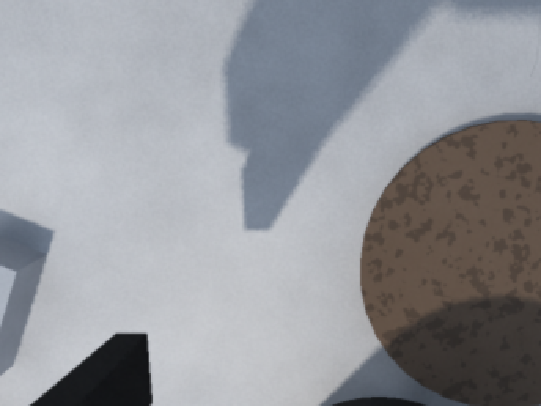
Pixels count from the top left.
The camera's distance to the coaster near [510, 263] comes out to 18.5 cm.
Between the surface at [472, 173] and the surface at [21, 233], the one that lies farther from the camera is the surface at [21, 233].
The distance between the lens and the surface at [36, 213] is 21.0 cm.
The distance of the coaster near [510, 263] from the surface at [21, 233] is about 14.5 cm.
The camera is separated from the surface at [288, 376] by 20.8 cm.
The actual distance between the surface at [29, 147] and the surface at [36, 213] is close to 2.0 cm.
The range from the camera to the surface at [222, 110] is 19.4 cm.
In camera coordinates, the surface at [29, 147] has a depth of 20.6 cm.
